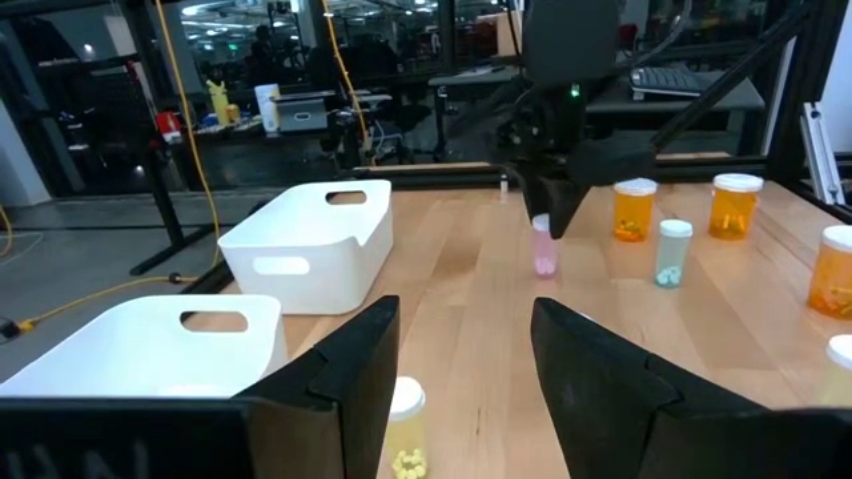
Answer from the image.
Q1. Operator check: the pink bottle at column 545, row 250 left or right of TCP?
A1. For the pink bottle at column 545, row 250, it's right.

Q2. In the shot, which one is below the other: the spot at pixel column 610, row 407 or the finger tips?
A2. In the shot, the spot at pixel column 610, row 407 is below the finger tips.

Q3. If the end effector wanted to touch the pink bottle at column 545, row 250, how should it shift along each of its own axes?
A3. Move the gripper 11.0 cm right, 10.6 cm down and 32.7 cm forward.

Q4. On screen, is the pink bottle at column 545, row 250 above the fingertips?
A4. Yes.

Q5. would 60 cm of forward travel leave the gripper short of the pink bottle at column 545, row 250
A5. No

